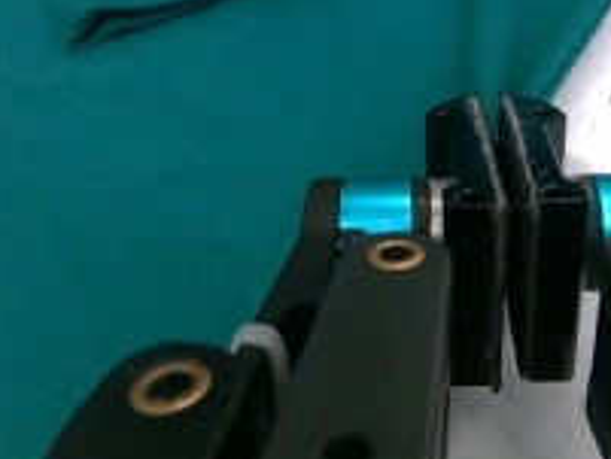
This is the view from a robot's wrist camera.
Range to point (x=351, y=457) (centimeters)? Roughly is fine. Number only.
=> 6
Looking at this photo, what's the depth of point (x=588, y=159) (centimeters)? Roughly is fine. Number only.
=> 11
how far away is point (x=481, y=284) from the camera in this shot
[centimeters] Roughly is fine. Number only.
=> 9
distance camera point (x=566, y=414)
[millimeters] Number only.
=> 95
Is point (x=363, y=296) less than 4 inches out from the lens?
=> Yes.
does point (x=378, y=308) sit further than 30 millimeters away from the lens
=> Yes.
